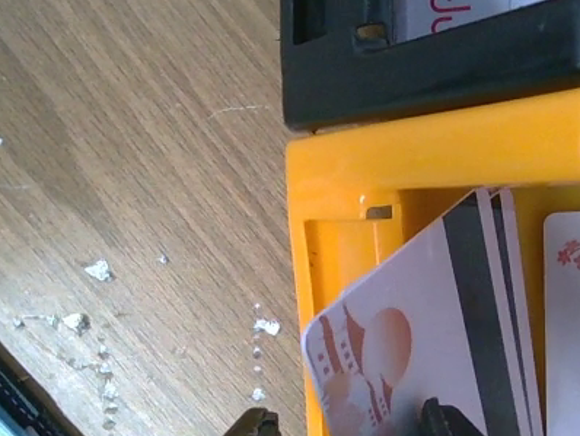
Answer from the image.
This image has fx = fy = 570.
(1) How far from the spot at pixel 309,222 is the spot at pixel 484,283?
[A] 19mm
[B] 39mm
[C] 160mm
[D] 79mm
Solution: B
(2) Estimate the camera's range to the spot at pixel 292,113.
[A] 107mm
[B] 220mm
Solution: A
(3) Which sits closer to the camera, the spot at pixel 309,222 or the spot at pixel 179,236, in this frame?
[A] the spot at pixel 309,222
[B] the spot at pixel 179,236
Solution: A
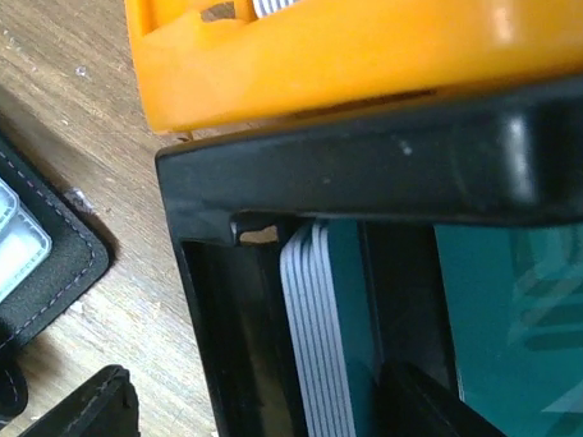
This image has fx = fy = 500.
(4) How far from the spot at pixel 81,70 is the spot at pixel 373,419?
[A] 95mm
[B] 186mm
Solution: A
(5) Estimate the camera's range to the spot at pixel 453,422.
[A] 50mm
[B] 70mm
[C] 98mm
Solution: B
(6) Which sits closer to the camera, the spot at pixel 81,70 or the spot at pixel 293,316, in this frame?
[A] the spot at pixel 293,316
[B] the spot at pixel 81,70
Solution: A
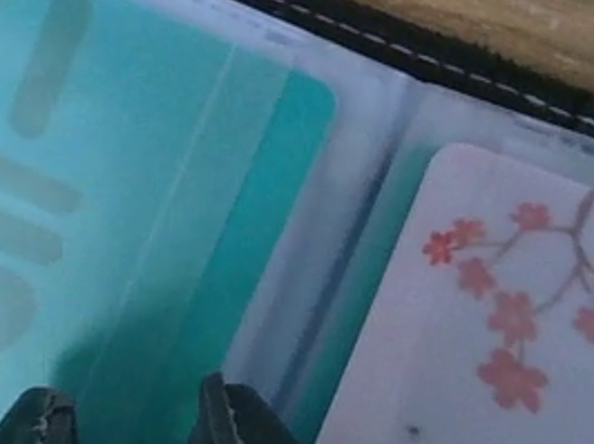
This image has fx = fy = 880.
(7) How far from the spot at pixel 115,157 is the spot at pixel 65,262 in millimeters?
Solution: 12mm.
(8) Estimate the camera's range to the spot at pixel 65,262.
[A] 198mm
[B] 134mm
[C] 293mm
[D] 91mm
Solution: D
